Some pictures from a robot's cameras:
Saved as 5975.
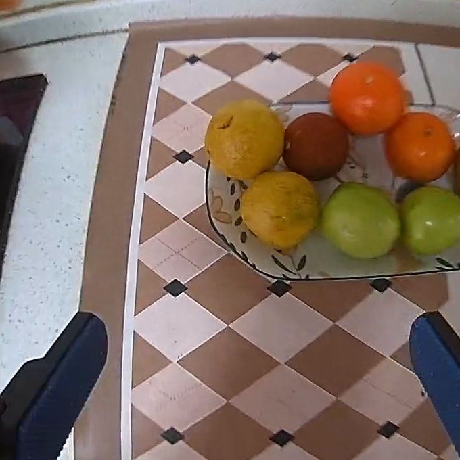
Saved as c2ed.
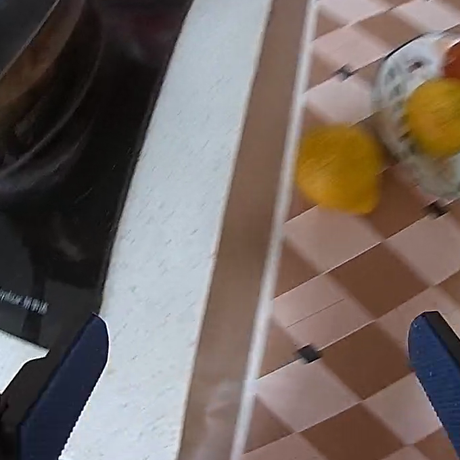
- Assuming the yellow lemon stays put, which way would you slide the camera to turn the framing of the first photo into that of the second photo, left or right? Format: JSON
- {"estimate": "left"}
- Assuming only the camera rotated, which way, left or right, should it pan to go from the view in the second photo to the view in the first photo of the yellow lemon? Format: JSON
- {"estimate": "right"}
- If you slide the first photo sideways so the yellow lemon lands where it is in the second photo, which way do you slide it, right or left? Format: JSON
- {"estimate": "right"}
